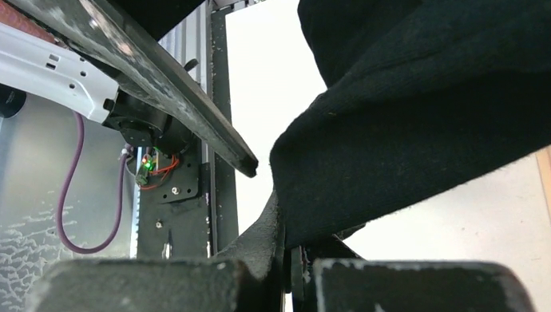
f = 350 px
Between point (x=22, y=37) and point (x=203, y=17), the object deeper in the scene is point (x=203, y=17).
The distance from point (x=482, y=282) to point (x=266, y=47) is 562 mm.
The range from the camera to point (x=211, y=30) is 628 mm.
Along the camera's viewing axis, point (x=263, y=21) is 582 mm out.
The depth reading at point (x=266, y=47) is 560 mm.
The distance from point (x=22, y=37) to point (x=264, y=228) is 395 mm.
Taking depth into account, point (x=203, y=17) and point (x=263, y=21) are 126 mm apart.
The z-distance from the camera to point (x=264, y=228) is 98 mm.
